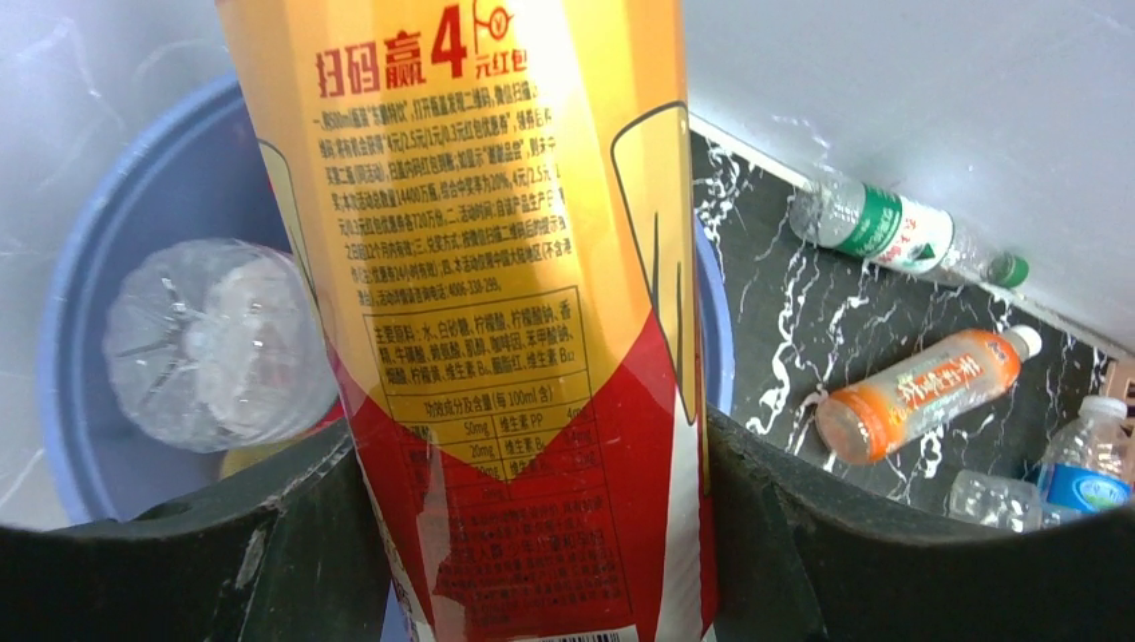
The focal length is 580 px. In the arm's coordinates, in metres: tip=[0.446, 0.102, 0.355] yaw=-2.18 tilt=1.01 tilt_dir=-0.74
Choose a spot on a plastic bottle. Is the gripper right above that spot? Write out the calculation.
Plastic bottle: pixel (881, 413)
Where the gripper would land: (549, 399)
Offset right in the picture ≈ 0.326 m
Offset up in the picture ≈ -0.013 m
Picture right, in the arm's axes = (cos(yaw), sin(yaw)) = (cos(-2.18), sin(-2.18)) = (-0.572, -0.820)
Picture up, in the arm's axes = (-sin(yaw), cos(yaw)) = (0.820, -0.572)
Move = offset right × picture right + offset up × picture up = 0.326 × (-0.572, -0.820) + (-0.013) × (0.820, -0.572) = (-0.197, -0.260) m
Target = tip + move = (0.446, 0.102) + (-0.197, -0.260) = (0.249, -0.158) m
Length of the move = √((-0.197)² + (-0.260)²) = 0.326 m
Lined up (within 0.02 m)? 0.326 ≥ 0.02, so no
